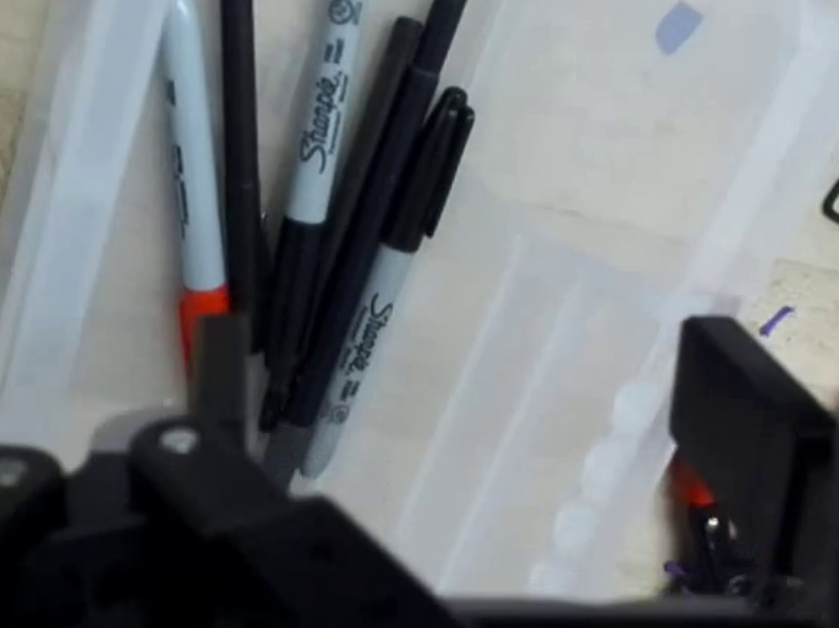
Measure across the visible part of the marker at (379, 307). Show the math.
Actual span: about 13.4 cm
Edge pixels: (312, 478), (464, 91)
Span in pixels = sqrt((464 - 312)^2 + (478 - 91)^2) = 416 px
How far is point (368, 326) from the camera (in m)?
0.328
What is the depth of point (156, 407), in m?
0.337
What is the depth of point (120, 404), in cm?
33.4
